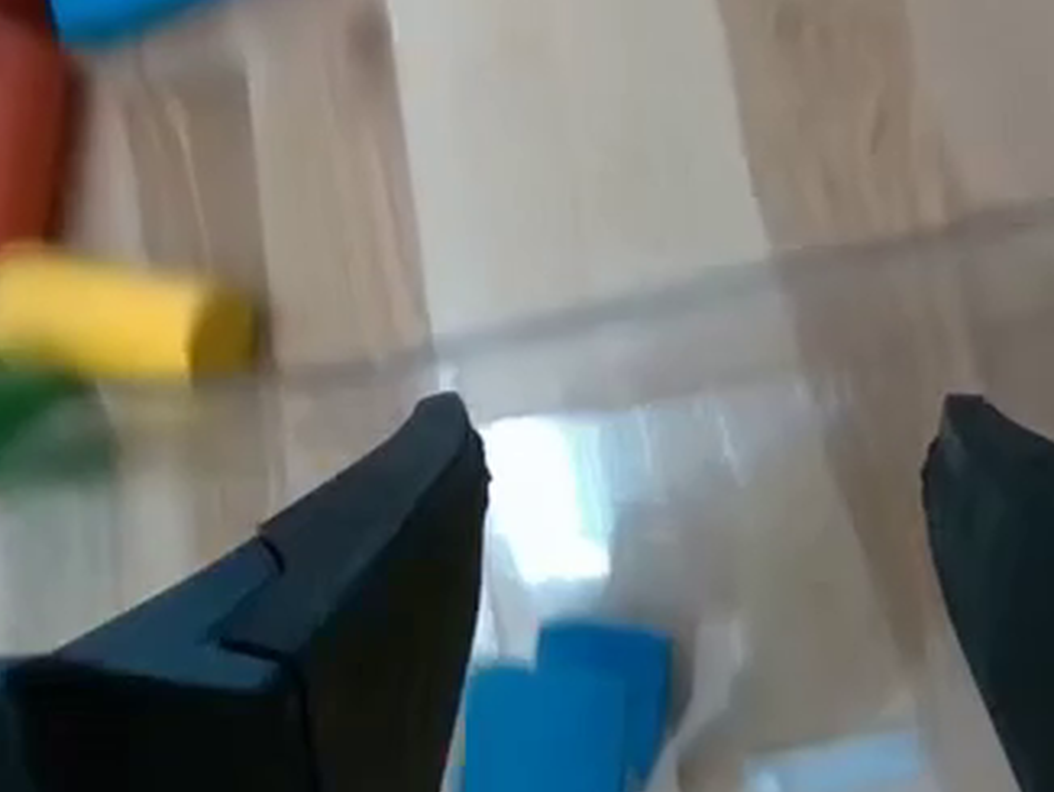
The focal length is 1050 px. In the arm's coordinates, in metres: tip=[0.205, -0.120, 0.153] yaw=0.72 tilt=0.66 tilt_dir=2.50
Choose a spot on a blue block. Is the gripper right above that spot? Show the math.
Blue block: pixel (554, 722)
Where the gripper would land: (748, 528)
Error right in the image ≈ -0.036 m
Error up in the image ≈ -0.038 m
Image right, in the arm's axes = (cos(yaw), sin(yaw)) = (cos(0.72), sin(0.72)) = (0.752, 0.659)
Image up, in the arm's axes = (-sin(yaw), cos(yaw)) = (-0.659, 0.752)
Move = error right × image right + error up × image up = -0.036 × (0.752, 0.659) + (-0.038) × (-0.659, 0.752) = (-0.002, -0.052) m
New position = tip + move = (0.205, -0.120) + (-0.002, -0.052) = (0.203, -0.172) m
Length of the move = √((-0.002)² + (-0.052)²) = 0.052 m
Lined up (within 0.02 m)? 0.052 ≥ 0.02, so no
